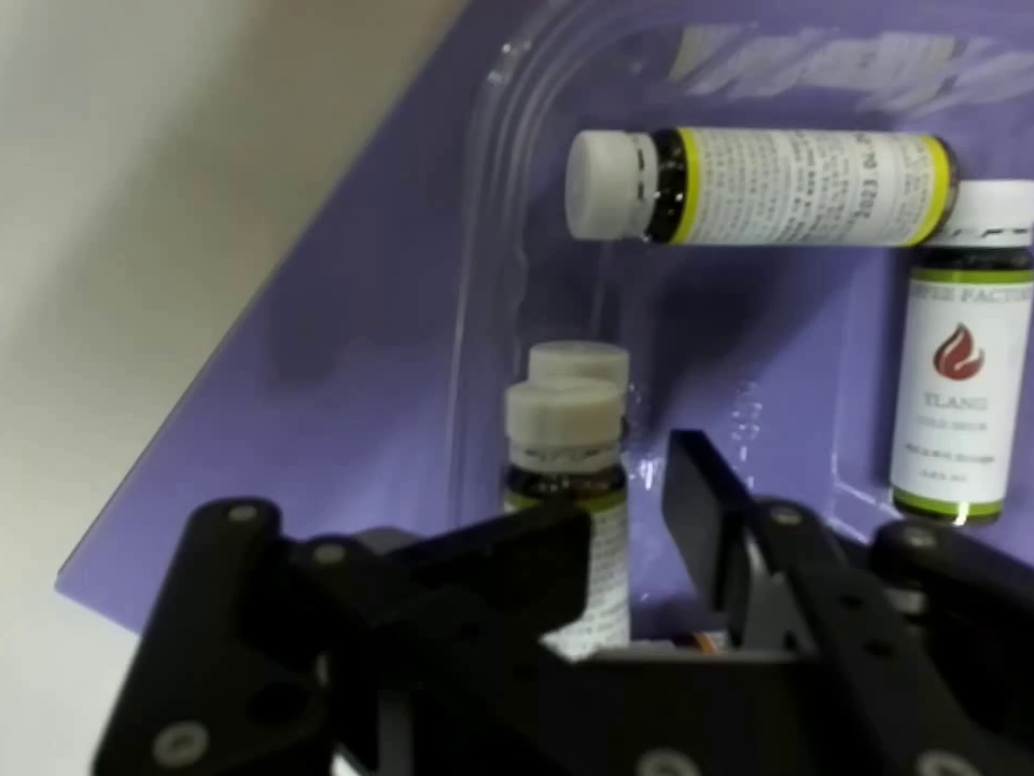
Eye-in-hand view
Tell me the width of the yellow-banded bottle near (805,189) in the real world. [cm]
About 2.4 cm, judging by the image.
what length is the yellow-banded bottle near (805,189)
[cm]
Somewhere around 8.6 cm.
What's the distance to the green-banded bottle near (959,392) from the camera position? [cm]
Looks like 18.4 cm.
